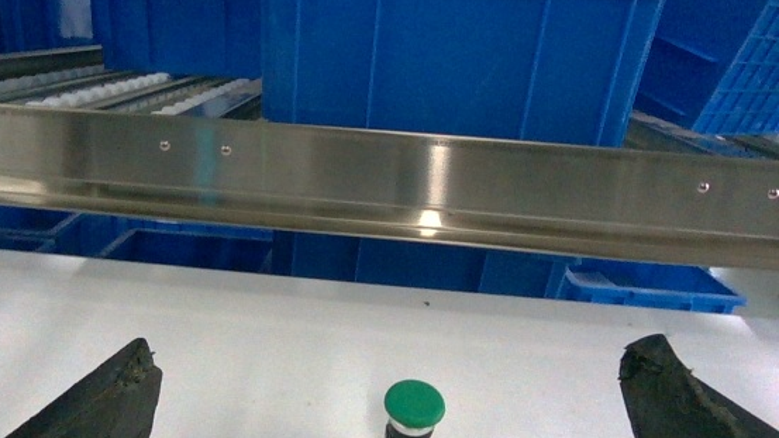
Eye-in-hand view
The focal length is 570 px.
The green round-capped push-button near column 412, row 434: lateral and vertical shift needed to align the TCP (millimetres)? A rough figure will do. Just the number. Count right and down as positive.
32, 222

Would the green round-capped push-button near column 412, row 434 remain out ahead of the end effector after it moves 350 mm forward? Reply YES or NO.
NO

